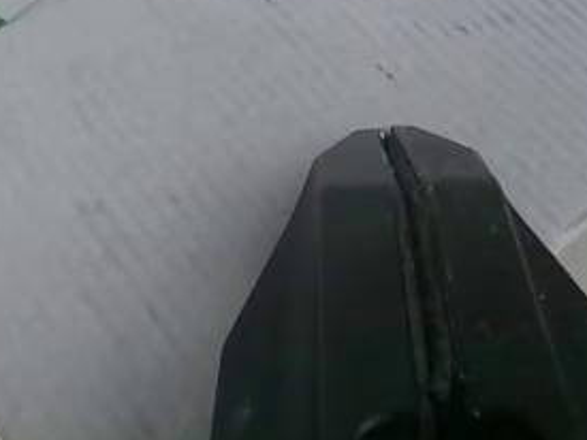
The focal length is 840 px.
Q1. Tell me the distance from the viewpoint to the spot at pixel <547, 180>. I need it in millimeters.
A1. 105 mm or so.

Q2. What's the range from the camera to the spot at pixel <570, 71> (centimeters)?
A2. It's roughly 11.4 cm from the lens.

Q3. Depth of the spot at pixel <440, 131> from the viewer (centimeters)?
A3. It's 10.8 cm away.

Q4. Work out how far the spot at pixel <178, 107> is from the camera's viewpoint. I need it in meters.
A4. It's 0.108 m away.

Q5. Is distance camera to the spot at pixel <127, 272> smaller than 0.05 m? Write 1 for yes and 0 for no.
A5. 0

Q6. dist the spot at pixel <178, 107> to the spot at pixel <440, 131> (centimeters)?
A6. It comes to 3.4 cm.

